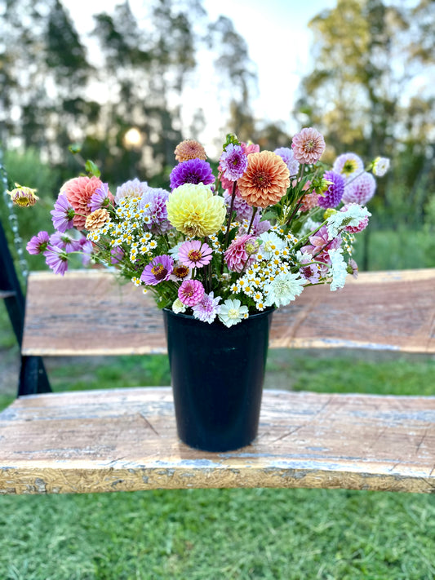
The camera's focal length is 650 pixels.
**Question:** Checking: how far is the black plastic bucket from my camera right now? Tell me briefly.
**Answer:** The depth is 1.225 meters.

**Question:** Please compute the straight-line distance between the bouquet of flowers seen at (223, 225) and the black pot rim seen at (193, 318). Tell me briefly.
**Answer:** I get 0.176 meters.

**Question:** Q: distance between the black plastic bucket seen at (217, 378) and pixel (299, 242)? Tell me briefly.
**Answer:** Just about 0.297 meters.

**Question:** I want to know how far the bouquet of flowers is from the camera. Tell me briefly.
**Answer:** Roughly 1.167 meters from the viewpoint.

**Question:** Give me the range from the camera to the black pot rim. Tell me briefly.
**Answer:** It's about 1.177 meters away.

